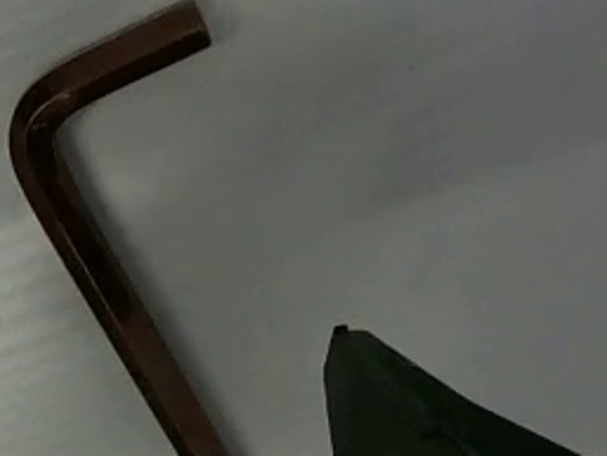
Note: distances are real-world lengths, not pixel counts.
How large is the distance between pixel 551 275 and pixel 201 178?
6.9 centimetres

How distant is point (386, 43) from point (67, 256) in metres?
0.066

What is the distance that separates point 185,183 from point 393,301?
4.6cm

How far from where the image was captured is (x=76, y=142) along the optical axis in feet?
0.516

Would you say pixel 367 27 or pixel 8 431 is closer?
pixel 367 27

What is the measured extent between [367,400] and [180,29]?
2.54 inches

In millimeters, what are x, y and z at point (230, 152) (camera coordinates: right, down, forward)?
(-13, -13, 163)

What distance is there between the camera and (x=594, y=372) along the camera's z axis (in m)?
0.196

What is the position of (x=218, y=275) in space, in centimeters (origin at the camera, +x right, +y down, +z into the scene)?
(-1.6, 0.9, 17.3)

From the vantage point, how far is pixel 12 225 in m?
0.162

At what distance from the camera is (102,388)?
0.180 m

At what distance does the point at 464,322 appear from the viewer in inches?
7.32

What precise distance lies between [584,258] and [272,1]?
7.7cm

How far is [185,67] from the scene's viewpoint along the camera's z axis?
15.5 cm

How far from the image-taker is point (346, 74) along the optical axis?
0.160 meters

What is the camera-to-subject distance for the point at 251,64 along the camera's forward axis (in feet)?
0.514

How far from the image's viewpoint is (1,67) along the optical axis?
0.491 ft

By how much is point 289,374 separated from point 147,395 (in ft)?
0.092

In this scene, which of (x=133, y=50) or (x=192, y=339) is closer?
(x=133, y=50)

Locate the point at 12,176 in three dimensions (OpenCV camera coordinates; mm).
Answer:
(-51, -9, 158)
